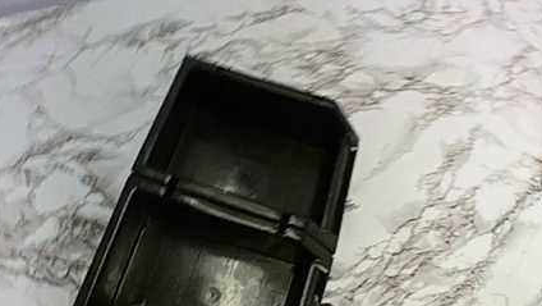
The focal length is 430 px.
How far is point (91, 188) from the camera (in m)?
0.398
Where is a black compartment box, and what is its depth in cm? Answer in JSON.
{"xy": [261, 149], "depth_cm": 42.7}
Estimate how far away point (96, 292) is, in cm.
28.7
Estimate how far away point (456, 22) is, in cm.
54.4
